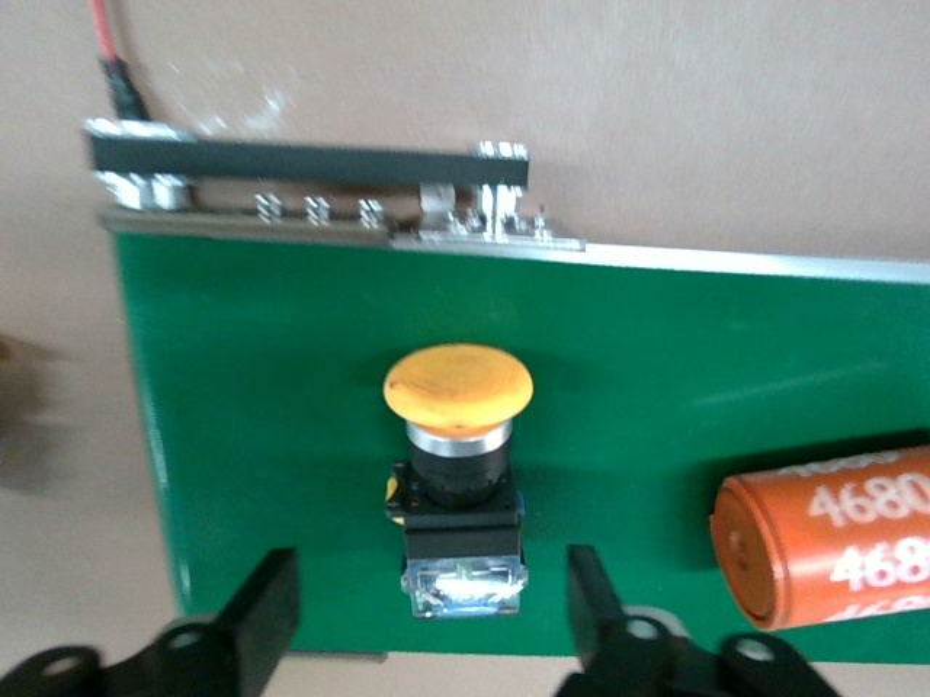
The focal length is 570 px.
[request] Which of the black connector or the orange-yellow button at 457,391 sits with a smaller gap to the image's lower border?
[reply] the orange-yellow button
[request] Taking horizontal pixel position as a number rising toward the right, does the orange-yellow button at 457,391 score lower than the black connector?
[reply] no
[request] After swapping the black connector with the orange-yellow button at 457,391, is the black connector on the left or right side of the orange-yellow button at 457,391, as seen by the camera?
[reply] right
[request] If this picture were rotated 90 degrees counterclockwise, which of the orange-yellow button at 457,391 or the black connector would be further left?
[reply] the black connector
